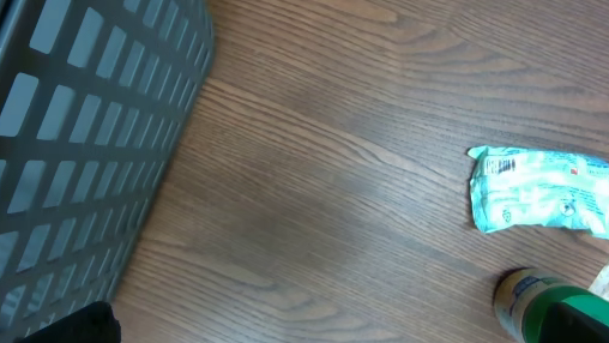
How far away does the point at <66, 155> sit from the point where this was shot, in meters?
about 0.196 meters
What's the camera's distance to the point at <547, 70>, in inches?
about 14.3 inches
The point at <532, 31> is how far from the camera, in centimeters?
about 36.5 centimeters
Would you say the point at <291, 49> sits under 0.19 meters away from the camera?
no
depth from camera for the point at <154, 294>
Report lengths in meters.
about 0.395 meters
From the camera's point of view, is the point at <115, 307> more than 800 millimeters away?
no
